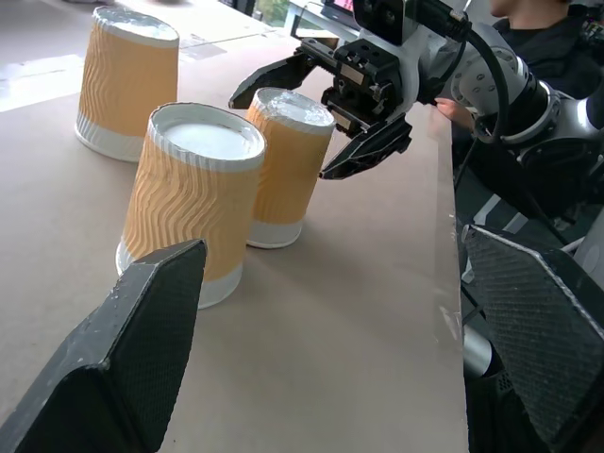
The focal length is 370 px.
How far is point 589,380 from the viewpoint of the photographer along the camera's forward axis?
0.06 meters

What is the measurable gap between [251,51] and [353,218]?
0.39 meters

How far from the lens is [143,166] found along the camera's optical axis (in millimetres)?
170

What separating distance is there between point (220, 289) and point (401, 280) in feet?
0.45

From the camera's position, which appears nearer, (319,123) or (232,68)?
(319,123)

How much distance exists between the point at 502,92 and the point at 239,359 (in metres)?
0.28

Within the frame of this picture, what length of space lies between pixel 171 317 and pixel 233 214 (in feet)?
0.36

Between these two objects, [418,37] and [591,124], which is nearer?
[418,37]

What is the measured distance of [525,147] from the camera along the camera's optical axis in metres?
0.35

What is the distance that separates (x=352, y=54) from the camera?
10.03 inches

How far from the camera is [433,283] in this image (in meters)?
0.29

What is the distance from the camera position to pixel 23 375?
0.14 meters

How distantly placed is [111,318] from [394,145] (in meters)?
0.24

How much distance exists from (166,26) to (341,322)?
0.24 metres

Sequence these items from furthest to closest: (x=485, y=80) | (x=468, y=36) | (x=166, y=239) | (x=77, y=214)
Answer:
(x=485, y=80) → (x=468, y=36) → (x=77, y=214) → (x=166, y=239)

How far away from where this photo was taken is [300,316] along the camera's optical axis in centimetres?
21.5

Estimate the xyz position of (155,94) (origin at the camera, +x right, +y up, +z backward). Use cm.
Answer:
(-10.0, 9.1, -25.5)

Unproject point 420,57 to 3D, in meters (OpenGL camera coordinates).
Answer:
(0.087, 0.124, -0.268)

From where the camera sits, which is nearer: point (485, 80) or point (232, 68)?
point (485, 80)

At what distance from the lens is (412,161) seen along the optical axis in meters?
0.46

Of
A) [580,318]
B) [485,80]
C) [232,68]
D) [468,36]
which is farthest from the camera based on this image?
[232,68]

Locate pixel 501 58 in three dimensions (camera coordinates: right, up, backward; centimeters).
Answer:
(16.1, 13.6, -29.5)

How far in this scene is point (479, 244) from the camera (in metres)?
0.09
